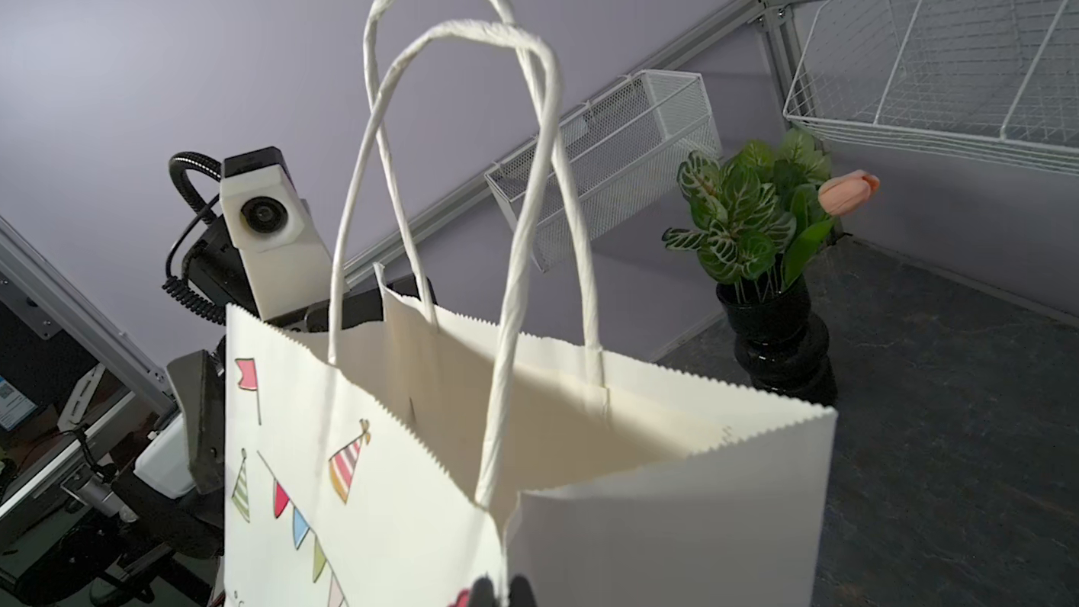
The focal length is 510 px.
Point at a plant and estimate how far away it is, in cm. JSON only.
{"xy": [762, 223], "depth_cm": 50.6}
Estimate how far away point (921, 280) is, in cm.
68.7
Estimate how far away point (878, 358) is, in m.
0.638
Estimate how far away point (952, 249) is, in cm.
66.0
